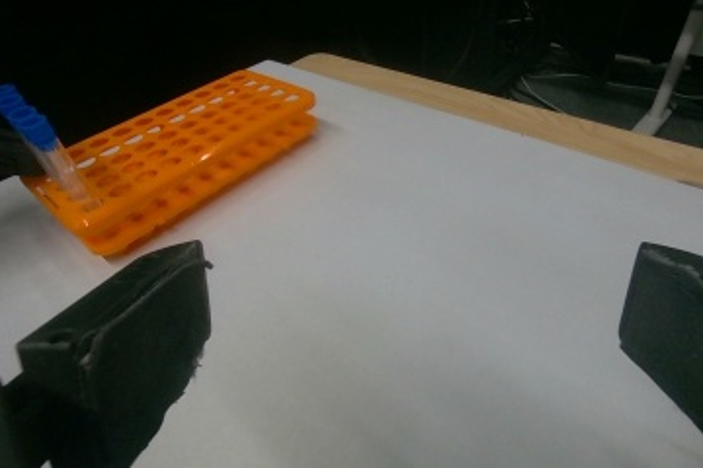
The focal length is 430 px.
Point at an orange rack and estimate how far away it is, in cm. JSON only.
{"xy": [159, 162], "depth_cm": 35.0}
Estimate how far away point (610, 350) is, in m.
0.245
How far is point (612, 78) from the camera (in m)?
1.771
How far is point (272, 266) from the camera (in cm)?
31.9
